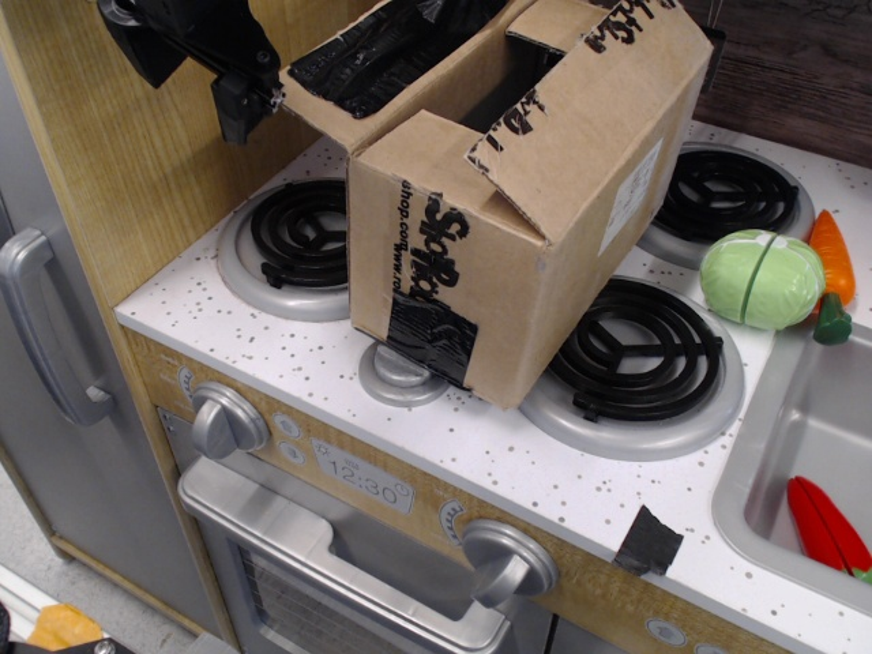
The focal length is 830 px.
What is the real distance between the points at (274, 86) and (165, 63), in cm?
8.5
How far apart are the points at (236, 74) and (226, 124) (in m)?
0.034
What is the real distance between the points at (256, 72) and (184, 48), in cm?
5.1
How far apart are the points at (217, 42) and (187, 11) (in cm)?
1.7
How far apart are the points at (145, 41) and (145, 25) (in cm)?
1.1
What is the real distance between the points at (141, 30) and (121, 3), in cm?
1.6
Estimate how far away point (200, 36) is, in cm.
34.5
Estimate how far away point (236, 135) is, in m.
0.389
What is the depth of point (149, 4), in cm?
34.1
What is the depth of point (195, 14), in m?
0.338
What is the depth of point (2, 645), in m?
0.259
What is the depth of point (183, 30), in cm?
34.1
